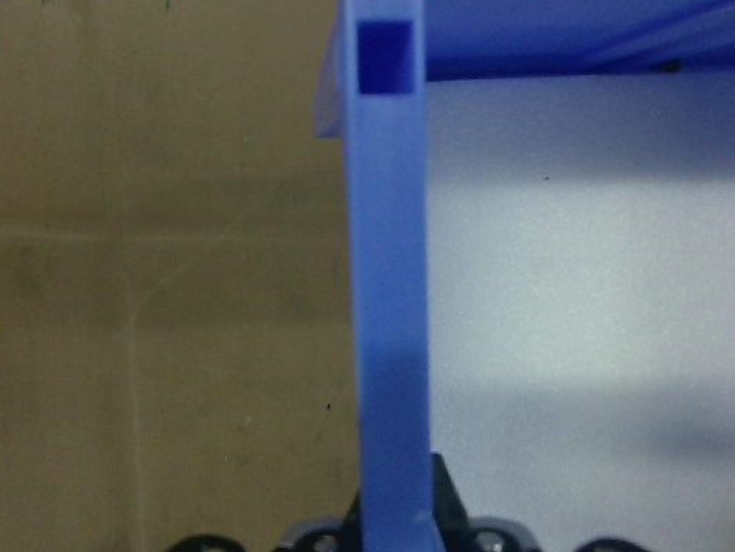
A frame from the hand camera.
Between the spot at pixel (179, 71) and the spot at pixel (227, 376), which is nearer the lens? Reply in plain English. Of the spot at pixel (179, 71) and the spot at pixel (227, 376), the one nearer the lens is the spot at pixel (179, 71).
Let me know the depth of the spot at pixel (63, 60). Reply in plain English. The z-distance from the camera to the spot at pixel (63, 60) is 31.6 cm.
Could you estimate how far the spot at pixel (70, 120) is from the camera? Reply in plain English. Looking through the camera, the spot at pixel (70, 120) is about 32.5 cm away.
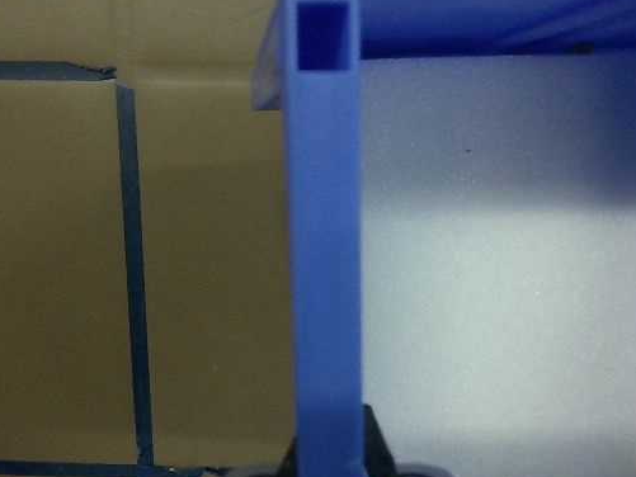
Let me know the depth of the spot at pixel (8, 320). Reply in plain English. The z-distance from the camera to the spot at pixel (8, 320) is 34.2 cm.
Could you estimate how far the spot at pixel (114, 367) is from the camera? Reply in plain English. Looking through the camera, the spot at pixel (114, 367) is about 34.8 cm away.
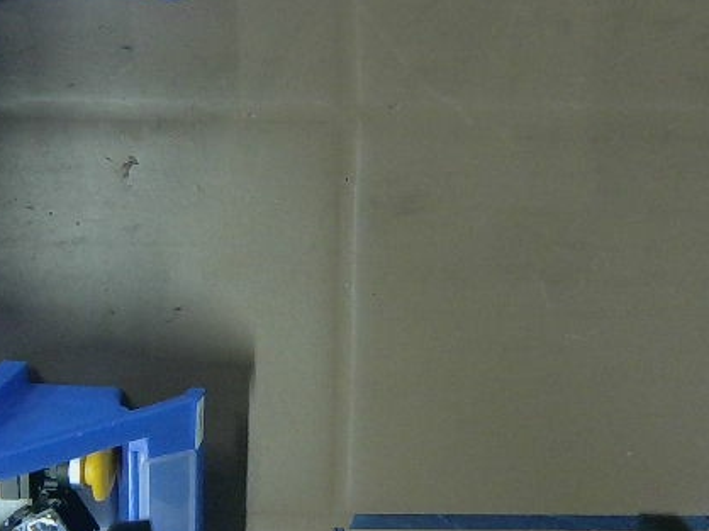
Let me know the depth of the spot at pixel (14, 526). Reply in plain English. The z-distance from the camera to the spot at pixel (14, 526) is 40.6 cm.
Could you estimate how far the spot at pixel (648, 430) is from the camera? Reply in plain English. Looking through the camera, the spot at pixel (648, 430) is about 46.2 cm away.
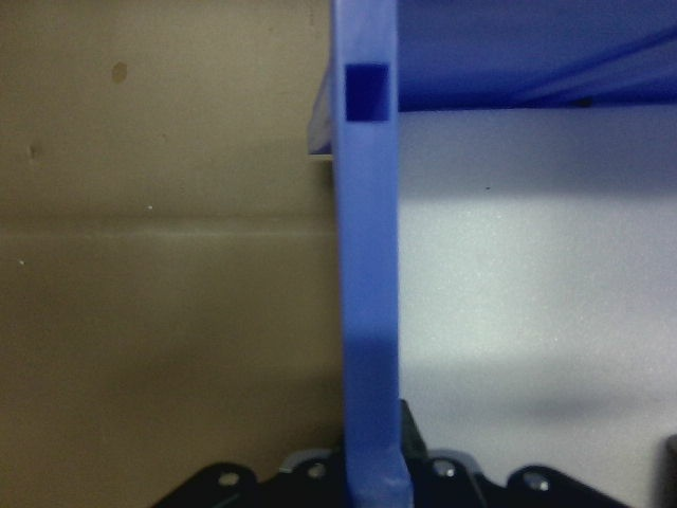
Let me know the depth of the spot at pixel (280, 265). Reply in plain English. The z-distance from the camera to the spot at pixel (280, 265) is 26.3 cm.
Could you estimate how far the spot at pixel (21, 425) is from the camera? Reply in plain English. Looking through the camera, the spot at pixel (21, 425) is about 26.7 cm away.
